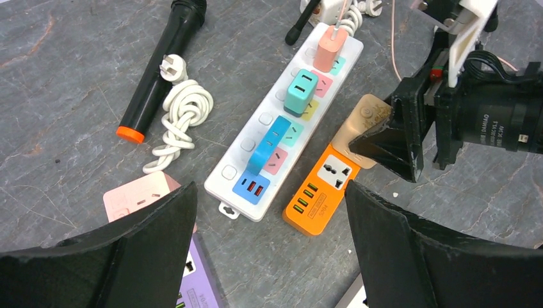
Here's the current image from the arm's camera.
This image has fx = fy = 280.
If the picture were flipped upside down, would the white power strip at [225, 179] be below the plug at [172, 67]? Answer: No
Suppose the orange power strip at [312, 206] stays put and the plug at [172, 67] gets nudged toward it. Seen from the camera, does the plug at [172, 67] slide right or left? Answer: Right
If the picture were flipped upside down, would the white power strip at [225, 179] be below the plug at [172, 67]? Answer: No
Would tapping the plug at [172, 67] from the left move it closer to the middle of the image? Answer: Yes
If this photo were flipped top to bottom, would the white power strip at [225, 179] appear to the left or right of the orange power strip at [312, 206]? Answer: Left
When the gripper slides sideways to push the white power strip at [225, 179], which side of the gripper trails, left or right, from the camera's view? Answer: Right
